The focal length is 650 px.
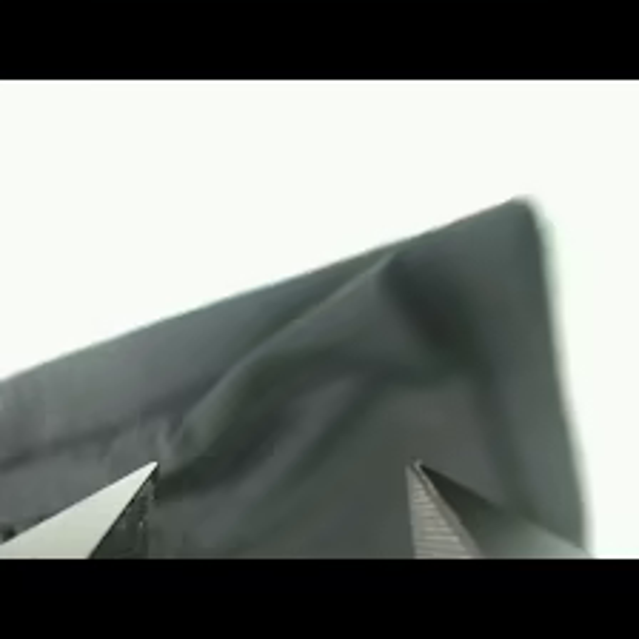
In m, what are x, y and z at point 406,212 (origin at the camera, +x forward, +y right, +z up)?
(0.211, 0.042, 0.046)

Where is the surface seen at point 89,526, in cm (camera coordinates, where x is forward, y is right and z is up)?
(14.7, -4.2, -3.8)

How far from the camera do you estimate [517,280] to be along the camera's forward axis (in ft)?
0.627

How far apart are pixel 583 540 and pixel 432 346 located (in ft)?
0.241

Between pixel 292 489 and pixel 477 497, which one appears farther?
pixel 292 489

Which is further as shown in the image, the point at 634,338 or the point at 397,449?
the point at 397,449

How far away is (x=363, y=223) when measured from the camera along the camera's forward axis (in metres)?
0.223

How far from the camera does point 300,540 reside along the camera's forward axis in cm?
27.4

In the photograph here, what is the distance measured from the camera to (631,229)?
168 millimetres

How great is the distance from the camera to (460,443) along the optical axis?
21.9 centimetres

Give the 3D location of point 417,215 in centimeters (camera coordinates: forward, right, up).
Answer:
(20.9, 4.5, 4.5)

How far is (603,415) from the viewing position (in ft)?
0.602

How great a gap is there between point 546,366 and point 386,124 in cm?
9.1

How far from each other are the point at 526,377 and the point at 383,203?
0.237 ft

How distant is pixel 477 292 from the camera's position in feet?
0.659

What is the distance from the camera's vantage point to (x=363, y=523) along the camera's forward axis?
0.841 feet

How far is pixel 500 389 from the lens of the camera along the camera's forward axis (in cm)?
20.4

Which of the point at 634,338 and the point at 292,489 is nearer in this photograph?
the point at 634,338

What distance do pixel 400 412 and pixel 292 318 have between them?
0.054m

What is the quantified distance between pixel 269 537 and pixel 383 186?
15.4 centimetres
